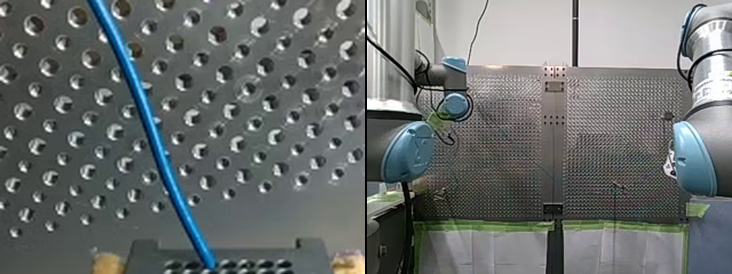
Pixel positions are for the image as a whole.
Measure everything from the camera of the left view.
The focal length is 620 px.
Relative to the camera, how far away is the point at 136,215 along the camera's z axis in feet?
1.107

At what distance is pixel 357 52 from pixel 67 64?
0.446ft

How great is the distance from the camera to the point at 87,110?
1.007ft

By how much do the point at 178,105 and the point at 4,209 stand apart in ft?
0.361

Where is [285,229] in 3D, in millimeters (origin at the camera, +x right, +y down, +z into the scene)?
(58, 52, 345)

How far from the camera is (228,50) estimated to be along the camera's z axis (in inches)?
11.46

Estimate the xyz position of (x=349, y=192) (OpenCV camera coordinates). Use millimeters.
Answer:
(91, 30, 332)

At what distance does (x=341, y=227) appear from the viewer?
345 millimetres

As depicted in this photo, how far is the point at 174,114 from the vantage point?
0.307m

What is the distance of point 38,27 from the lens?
290 millimetres

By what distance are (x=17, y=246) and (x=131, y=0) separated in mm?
153

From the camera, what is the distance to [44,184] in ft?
1.072

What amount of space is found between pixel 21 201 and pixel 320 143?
159 millimetres

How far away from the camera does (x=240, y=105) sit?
306 millimetres

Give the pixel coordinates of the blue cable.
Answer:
(141, 100)
